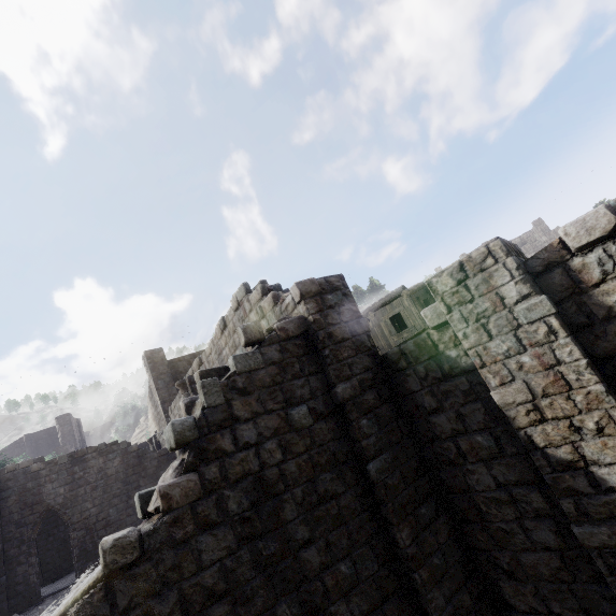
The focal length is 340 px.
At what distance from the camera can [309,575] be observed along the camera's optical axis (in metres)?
5.00

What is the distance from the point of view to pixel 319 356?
6.76 metres

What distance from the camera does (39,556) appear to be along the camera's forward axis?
23.6m

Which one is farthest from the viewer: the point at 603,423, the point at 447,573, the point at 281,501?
the point at 447,573

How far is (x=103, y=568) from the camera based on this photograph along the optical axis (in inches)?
158

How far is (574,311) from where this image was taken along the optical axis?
4.93 meters

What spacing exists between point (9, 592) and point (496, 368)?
79.4 feet

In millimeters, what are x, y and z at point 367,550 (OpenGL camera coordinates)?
(963, -3994, -5532)

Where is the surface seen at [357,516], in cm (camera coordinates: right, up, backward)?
(83, -354, -572)

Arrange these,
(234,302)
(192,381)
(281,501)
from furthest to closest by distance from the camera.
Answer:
1. (192,381)
2. (234,302)
3. (281,501)

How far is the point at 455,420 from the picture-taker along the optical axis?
6.11 meters

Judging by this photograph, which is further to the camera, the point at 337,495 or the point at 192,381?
the point at 192,381

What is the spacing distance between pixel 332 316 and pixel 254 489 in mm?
3476

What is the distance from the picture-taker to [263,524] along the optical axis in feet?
16.6

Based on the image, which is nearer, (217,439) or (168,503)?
(168,503)

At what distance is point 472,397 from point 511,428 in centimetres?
71

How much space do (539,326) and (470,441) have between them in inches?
93.0

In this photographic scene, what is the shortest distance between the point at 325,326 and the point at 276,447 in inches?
96.7

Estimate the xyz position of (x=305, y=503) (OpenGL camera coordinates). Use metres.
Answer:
(-0.04, -3.17, -5.45)

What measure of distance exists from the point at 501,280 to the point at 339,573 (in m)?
5.11

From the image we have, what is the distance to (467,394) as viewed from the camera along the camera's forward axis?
19.5ft

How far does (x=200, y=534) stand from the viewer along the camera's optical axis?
15.2 feet

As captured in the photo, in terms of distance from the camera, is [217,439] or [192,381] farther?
[192,381]
